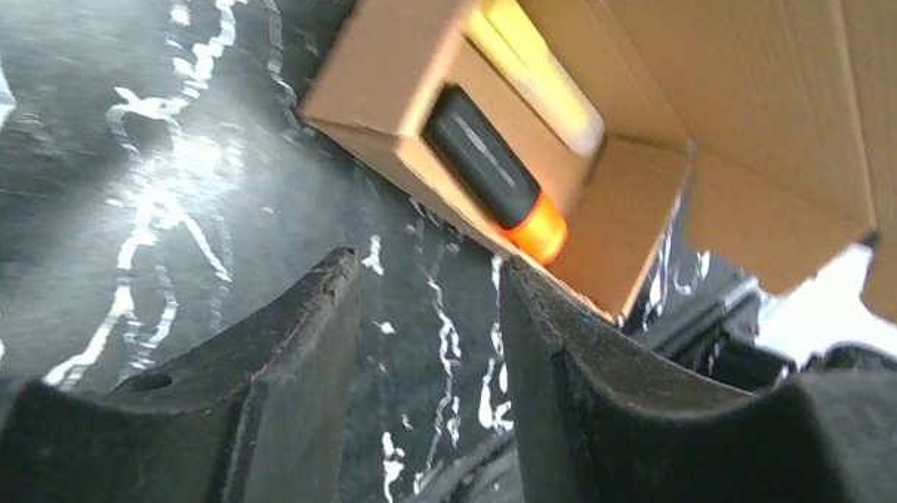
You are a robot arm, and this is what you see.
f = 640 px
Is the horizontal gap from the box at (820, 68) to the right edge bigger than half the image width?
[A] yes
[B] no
B
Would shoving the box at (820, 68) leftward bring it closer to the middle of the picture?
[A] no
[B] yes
B
